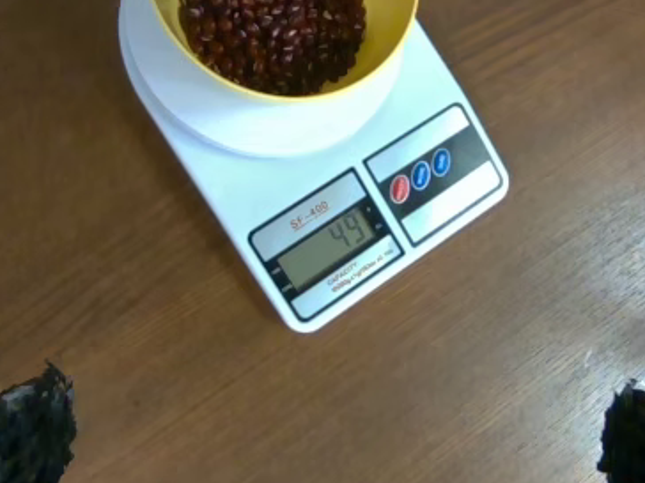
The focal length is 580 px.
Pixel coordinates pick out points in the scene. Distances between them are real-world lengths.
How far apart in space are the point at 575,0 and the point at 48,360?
1.245 feet

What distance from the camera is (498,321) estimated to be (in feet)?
1.11

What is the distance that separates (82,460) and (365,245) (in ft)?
0.59

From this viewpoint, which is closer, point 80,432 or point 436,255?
point 80,432

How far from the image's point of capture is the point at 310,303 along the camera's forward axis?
30.4 cm

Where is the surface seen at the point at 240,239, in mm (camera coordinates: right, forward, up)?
(-41, 295, 1)

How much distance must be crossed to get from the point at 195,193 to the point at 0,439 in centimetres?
24.3

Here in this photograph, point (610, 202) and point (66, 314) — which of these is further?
point (610, 202)

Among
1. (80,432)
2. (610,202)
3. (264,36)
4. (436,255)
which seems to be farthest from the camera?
(610,202)

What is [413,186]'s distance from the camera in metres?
0.32

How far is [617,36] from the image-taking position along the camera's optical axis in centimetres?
36.6

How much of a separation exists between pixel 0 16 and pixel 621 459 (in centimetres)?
34.0

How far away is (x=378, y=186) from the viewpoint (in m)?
0.31

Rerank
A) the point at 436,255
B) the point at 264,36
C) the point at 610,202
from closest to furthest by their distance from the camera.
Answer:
the point at 264,36
the point at 436,255
the point at 610,202

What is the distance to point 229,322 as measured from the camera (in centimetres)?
31.3

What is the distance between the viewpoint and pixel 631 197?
360mm

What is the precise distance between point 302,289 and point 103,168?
0.12 m

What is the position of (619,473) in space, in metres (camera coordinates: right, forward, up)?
(0.051, 0.097, -0.039)

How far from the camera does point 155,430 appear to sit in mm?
304

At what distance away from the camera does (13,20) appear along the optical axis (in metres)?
0.30

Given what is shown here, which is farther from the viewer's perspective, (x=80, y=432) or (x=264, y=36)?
(x=80, y=432)

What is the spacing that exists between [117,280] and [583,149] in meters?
0.29

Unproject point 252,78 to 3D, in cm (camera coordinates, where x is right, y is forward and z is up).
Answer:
(-3.3, 27.5, 7.9)
